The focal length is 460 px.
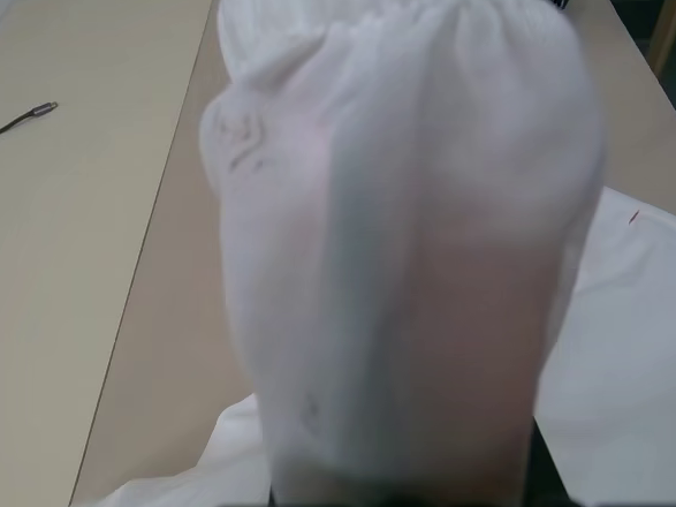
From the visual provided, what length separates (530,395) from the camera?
0.227 ft

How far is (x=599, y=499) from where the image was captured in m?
0.201

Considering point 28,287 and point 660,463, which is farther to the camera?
point 28,287

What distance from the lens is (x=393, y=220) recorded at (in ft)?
0.218

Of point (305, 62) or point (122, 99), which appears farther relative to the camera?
point (122, 99)

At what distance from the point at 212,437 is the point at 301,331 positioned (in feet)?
0.755

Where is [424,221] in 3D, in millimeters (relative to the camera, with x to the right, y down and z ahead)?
(13, -5, 67)

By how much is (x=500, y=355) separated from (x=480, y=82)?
41mm

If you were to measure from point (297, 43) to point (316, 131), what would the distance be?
1.7 cm

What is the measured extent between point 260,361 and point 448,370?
0.027m

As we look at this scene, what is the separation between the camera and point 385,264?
0.066 metres

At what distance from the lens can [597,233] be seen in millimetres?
261

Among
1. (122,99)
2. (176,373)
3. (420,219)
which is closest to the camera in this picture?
(420,219)

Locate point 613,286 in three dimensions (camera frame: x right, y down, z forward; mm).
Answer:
(148, 18, 244)

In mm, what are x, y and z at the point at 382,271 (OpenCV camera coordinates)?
(6, 3, 66)

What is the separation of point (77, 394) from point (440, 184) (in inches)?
13.25

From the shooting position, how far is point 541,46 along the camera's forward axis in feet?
0.225

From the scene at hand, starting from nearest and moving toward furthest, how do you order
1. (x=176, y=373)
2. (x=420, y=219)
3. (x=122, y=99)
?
(x=420, y=219) < (x=176, y=373) < (x=122, y=99)

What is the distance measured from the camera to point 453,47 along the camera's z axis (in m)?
0.071

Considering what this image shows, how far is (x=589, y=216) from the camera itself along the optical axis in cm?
6.9

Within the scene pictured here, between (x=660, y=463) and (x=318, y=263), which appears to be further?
(x=660, y=463)

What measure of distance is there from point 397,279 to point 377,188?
0.014 meters

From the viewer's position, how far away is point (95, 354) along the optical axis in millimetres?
331
